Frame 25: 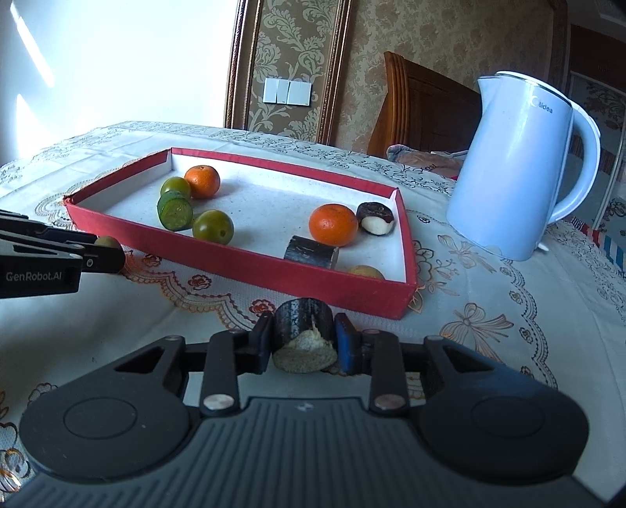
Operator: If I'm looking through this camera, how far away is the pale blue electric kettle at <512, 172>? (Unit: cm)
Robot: About 27.9 cm
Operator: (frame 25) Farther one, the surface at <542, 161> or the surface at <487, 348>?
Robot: The surface at <542, 161>
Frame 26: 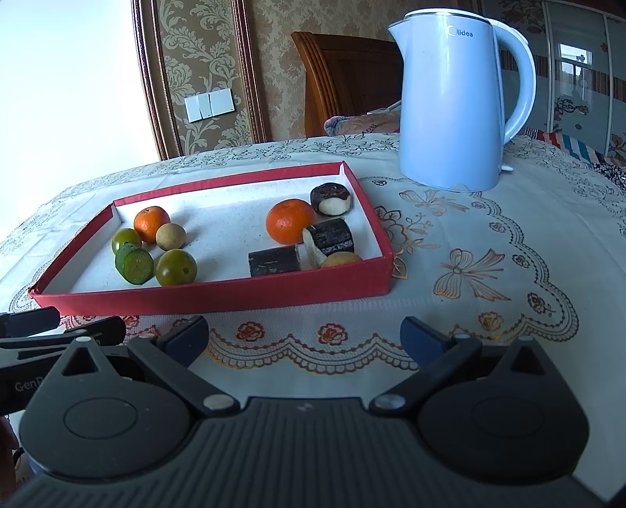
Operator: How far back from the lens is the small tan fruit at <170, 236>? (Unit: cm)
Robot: About 26.4 cm
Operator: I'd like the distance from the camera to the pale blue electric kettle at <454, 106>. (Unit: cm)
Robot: About 28.2 cm
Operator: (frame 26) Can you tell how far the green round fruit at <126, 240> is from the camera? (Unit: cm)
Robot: About 25.3 cm
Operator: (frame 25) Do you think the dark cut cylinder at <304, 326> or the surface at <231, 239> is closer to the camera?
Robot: The dark cut cylinder at <304, 326>
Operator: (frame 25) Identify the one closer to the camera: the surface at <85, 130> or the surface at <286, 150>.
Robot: The surface at <286, 150>
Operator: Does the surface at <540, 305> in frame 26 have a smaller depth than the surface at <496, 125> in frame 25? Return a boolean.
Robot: True
